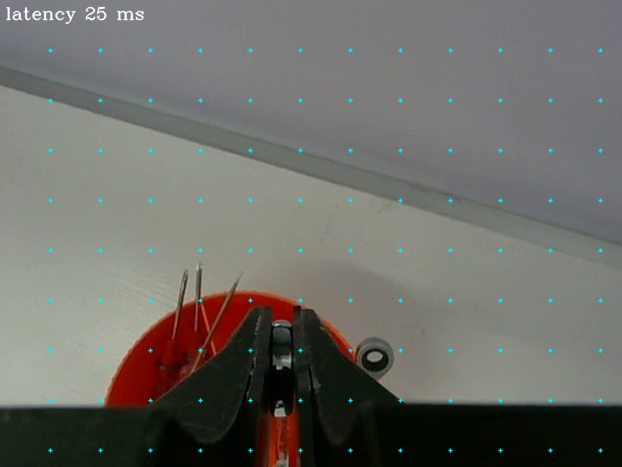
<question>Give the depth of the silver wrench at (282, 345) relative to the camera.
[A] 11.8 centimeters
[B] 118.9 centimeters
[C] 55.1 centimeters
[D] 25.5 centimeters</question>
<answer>A</answer>
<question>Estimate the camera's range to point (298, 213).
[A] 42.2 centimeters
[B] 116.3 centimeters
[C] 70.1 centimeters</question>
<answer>A</answer>
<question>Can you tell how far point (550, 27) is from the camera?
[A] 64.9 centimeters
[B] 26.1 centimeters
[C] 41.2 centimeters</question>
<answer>B</answer>
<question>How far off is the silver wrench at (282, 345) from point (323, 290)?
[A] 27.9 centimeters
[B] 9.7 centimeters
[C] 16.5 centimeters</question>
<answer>A</answer>
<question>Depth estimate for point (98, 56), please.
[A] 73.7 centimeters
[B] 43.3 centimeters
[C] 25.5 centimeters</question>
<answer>B</answer>
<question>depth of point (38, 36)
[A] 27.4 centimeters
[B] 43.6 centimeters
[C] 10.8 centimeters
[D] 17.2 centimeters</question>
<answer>B</answer>
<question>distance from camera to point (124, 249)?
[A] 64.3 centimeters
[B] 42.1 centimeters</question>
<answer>B</answer>
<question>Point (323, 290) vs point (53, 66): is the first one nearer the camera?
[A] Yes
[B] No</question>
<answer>A</answer>
